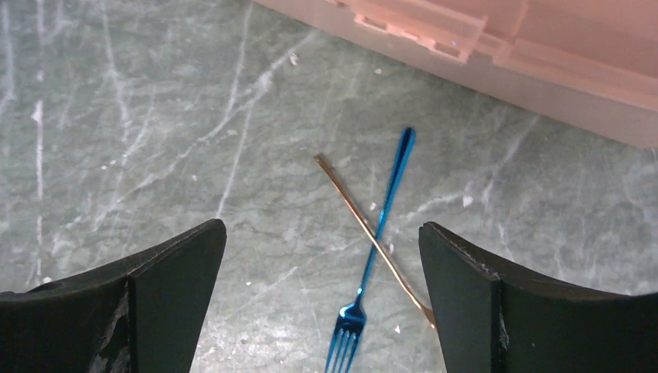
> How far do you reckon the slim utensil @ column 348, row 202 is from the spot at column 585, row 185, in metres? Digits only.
0.193
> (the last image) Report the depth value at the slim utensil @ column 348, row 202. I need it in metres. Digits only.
0.289
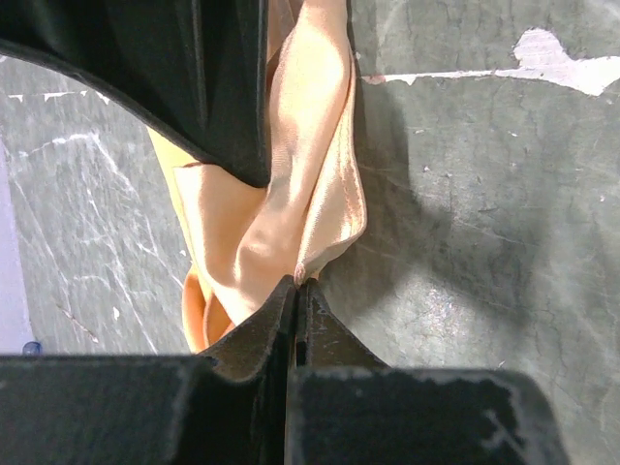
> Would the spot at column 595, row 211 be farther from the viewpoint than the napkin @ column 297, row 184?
nope
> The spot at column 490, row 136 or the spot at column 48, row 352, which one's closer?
spot at column 490, row 136
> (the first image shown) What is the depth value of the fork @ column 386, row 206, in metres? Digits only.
0.287
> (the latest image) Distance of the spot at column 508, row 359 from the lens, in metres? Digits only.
0.141
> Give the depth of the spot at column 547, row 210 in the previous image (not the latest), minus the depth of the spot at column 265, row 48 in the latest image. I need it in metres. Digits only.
0.124
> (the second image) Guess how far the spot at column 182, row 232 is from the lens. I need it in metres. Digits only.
0.267
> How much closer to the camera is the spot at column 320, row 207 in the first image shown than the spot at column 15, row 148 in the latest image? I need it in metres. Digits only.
0.178
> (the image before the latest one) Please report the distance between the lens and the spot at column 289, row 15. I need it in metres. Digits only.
0.302
